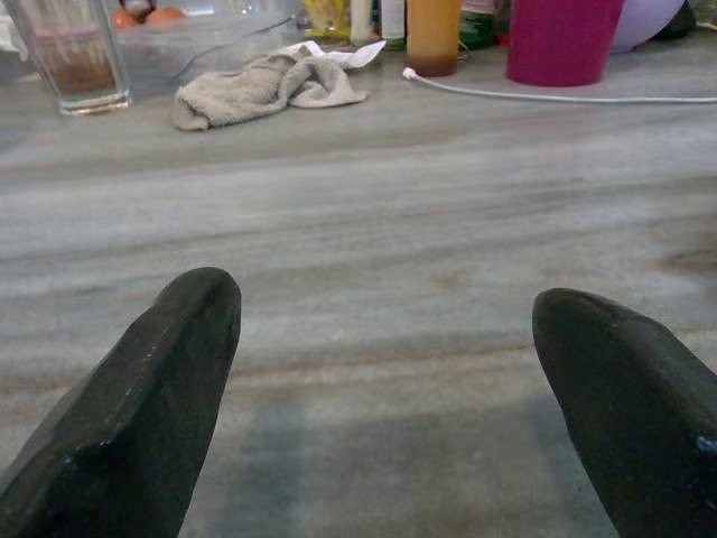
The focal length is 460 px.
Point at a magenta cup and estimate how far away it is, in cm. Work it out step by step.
Pixel: (561, 38)
Endpoints: (510, 43), (611, 43)
Apparent span = 611 - 510 = 101 px
True span ~ 7.8 cm
Depth = focal length * true span / apparent span = 460 * 7.8 / 101 = 35.5 cm
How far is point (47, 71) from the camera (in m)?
0.367
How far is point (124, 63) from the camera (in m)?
0.414
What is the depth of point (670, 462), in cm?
6.1
